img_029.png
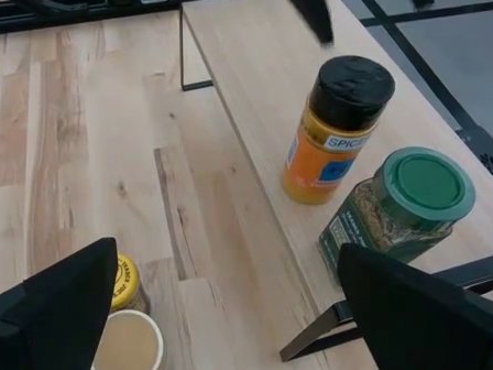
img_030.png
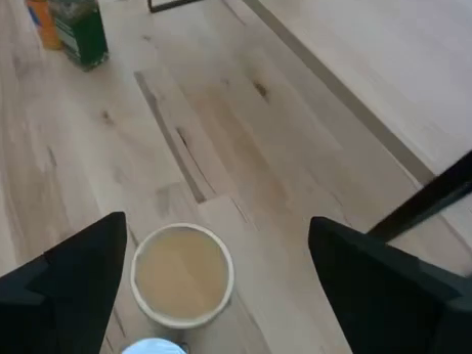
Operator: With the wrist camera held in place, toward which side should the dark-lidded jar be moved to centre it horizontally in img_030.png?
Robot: right
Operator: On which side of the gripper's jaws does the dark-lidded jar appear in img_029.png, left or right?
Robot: right
